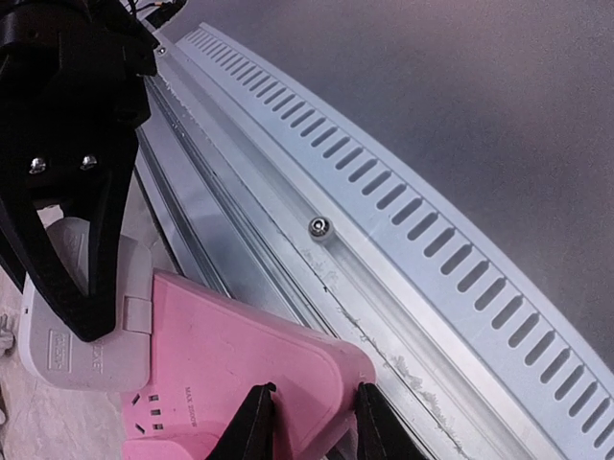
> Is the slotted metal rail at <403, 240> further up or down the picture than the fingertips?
up
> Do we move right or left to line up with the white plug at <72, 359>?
left
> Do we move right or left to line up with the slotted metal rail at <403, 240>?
right
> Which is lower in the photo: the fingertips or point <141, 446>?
point <141, 446>
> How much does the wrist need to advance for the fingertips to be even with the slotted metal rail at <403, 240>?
7.0 centimeters
